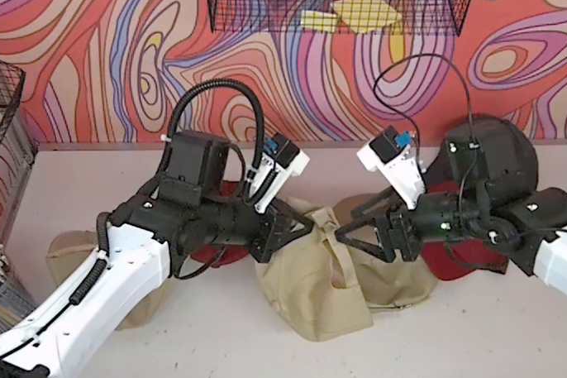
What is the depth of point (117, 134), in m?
1.25
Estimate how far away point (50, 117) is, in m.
1.21
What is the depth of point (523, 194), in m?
0.64
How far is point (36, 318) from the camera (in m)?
0.49
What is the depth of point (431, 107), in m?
1.20
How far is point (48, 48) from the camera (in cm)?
109.6
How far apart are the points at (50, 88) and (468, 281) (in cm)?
84.9
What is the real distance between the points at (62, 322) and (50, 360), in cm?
3.9
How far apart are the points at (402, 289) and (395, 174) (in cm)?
36.4
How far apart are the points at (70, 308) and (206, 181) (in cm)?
22.3
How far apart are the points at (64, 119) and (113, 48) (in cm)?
21.2
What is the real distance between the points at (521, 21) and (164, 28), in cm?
62.8
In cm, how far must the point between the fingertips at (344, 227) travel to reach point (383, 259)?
8.0
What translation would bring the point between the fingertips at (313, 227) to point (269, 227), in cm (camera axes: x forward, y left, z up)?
-9.1, 5.6, 0.5
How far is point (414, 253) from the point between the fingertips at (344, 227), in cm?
10.8
